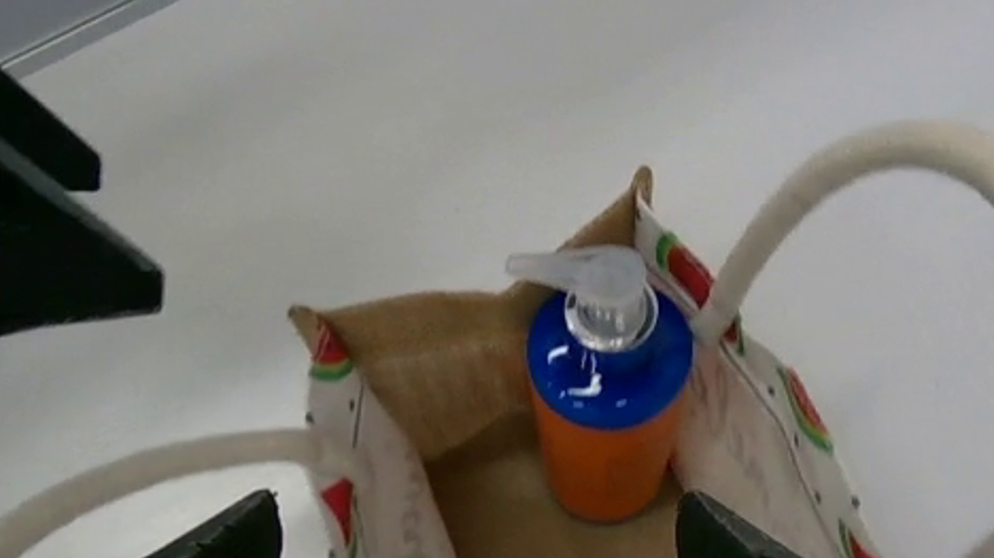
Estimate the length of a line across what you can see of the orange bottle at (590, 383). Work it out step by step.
Real size ≈ 5.3 cm
Edge pixels: (533, 394), (690, 365)
Size in pixels = √((690 − 533)² + (394 − 365)²) = 160 px
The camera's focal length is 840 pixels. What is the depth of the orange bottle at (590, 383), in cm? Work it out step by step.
Depth = focal length × real size / size in pixels = 840 × 5.3 / 160 = 27.8 cm
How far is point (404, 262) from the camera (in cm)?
46.1
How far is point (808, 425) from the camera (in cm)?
24.1
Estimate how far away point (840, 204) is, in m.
0.449
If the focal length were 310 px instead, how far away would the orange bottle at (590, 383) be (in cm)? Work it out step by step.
Depth = focal length × real size / size in pixels = 310 × 5.3 / 160 = 10.3 cm
